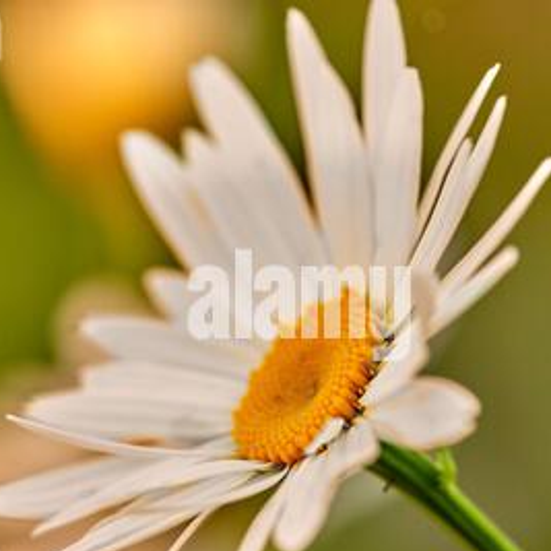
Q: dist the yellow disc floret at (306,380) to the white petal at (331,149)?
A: It's about 1.8 centimetres.
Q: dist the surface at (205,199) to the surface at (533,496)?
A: It's about 4.3 centimetres.
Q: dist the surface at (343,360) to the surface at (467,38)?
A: It's about 4.0 centimetres.
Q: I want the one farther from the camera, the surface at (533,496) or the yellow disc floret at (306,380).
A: The surface at (533,496) is farther.
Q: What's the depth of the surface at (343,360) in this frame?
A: Somewhere near 12.3 centimetres.
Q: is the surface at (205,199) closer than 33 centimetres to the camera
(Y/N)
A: Y.
